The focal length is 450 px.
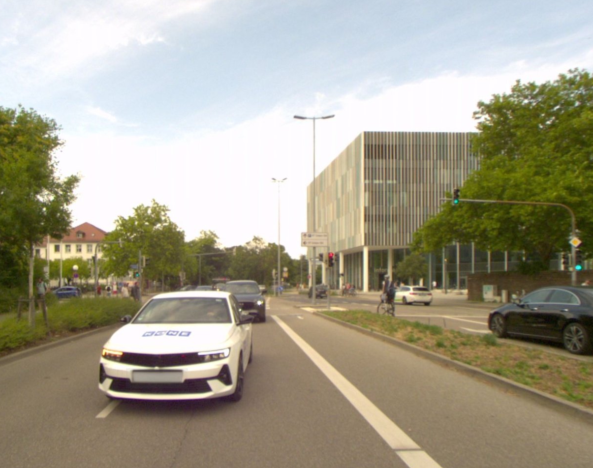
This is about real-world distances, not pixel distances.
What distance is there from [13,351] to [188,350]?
236 inches

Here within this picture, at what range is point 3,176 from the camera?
10.3 meters

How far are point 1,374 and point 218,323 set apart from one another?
447 cm

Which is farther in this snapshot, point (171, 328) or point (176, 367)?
point (171, 328)

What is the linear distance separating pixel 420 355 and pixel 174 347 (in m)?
5.52

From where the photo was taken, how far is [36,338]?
1075 cm

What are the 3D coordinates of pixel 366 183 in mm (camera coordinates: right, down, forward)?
(11172, -8407, 82810)

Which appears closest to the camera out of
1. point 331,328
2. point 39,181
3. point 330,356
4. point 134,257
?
point 330,356

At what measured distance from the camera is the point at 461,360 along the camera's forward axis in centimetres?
904

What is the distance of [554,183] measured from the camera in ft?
94.1

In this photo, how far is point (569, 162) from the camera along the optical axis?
32.0 meters

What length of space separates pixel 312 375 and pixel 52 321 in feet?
27.7

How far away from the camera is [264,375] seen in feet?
25.3

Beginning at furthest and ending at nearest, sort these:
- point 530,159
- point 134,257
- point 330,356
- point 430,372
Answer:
point 134,257, point 530,159, point 330,356, point 430,372

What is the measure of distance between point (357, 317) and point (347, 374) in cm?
1090

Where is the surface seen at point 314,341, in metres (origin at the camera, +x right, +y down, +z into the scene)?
(0.39, 2.90, 11.97)

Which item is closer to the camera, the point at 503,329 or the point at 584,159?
the point at 503,329

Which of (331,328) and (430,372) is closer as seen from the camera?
(430,372)

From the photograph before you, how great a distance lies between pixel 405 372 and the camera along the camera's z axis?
8.06 m

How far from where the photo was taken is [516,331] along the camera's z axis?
11.9m

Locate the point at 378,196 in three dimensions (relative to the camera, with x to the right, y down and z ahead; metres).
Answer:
(13.07, -6.08, 82.58)

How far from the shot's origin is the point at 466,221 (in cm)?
3283

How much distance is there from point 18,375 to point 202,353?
15.1ft
